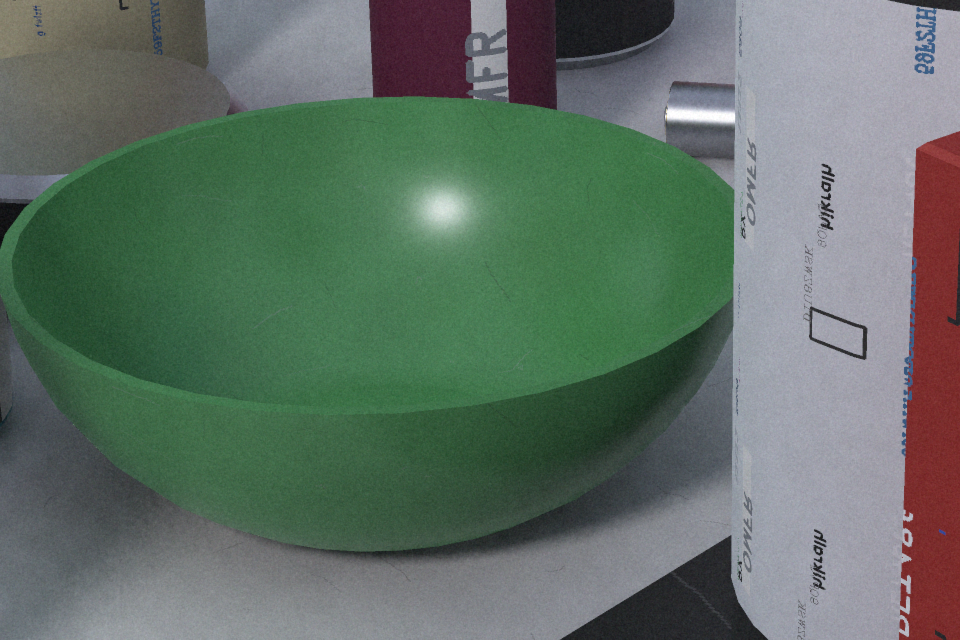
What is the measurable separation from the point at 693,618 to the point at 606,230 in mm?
114

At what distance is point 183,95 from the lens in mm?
752

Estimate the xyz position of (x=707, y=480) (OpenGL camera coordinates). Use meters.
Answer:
(0.046, -0.032, -0.651)

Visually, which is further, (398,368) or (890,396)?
(398,368)

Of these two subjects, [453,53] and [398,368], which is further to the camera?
[453,53]

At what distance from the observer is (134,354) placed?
0.669 metres

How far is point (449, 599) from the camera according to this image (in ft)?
2.006

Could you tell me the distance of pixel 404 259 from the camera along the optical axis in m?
0.702

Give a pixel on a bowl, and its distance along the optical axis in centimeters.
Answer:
(376, 312), 69.8 centimeters

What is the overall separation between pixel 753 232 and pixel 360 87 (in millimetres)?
364

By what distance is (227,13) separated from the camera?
900mm

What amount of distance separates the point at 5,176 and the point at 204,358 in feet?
0.227

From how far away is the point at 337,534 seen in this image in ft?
1.967

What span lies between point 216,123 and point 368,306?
0.051 metres

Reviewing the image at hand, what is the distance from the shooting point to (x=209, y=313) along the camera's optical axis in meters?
0.687

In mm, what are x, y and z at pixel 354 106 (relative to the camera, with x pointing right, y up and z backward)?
(-27, 47, -701)

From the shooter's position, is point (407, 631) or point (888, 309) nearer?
point (888, 309)

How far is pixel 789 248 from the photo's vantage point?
484 mm
